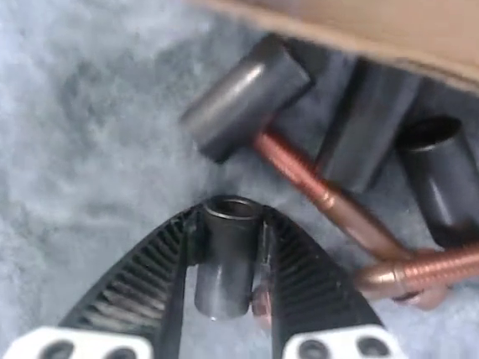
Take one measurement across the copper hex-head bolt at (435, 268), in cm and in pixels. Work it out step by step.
True span ≈ 1.1 cm
Opposite edges: (433, 253), (439, 286)
Span in the image = sqrt((439 - 433)^2 + (286 - 253)^2) = 34 px
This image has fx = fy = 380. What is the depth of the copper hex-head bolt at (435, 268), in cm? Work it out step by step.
Depth = focal length * true span / span in the image = 380 * 1.1 / 34 = 12.3 cm
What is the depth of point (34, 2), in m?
0.128
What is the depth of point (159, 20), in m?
0.127
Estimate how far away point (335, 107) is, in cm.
13.3
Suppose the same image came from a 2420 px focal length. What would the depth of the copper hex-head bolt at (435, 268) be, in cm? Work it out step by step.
Depth = focal length * true span / span in the image = 2420 * 1.1 / 34 = 78.3 cm
